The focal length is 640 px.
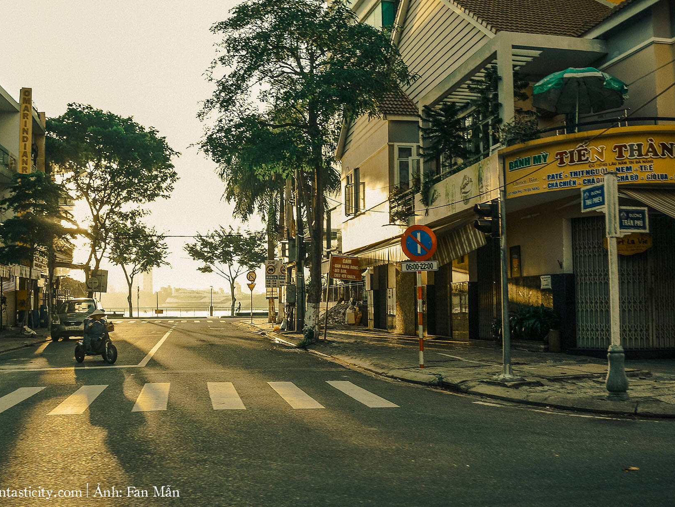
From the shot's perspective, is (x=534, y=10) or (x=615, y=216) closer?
(x=615, y=216)

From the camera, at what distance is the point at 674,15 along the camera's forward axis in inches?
575

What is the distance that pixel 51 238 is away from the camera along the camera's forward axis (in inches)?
1066

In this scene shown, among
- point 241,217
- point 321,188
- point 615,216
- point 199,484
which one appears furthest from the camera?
point 241,217

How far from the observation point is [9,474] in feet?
17.1

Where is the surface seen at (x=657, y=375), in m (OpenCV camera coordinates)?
(5.76, 2.19, 11.47)

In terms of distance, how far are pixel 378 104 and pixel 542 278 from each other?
9447 millimetres

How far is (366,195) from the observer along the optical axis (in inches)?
1077

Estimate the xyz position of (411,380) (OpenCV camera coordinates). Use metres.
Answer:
(1.36, 2.33, 11.76)

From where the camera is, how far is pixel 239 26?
65.4 feet

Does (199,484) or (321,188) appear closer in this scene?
(199,484)

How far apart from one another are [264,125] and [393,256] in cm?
653

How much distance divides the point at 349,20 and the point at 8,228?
1664 cm

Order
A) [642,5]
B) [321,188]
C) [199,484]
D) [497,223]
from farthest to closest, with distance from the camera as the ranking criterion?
[321,188]
[642,5]
[497,223]
[199,484]

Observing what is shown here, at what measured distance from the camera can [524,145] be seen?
14.3 m

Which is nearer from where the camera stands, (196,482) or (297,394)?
(196,482)

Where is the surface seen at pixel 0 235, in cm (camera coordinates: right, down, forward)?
(-1417, -77, 2687)

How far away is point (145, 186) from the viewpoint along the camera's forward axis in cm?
4033

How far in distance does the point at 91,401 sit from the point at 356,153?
21.2m

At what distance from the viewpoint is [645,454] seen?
5991 mm

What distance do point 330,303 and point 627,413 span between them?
3088cm

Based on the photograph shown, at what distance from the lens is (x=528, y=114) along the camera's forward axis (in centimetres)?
1673

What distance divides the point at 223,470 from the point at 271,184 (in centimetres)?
3143
